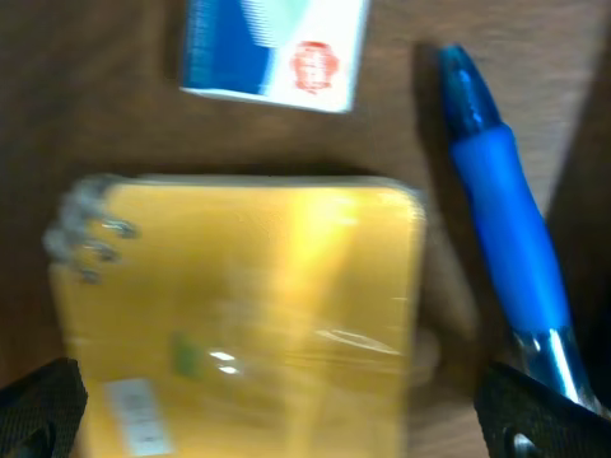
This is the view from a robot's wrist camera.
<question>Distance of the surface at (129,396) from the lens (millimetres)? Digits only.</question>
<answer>98</answer>
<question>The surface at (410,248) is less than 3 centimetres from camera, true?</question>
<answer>No</answer>
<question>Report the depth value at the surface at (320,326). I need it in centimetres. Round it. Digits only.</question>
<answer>9</answer>
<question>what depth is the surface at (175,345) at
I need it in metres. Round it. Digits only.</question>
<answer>0.09</answer>
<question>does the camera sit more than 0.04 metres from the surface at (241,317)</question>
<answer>Yes</answer>
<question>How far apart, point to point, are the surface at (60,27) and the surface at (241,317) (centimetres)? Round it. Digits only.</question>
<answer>8</answer>
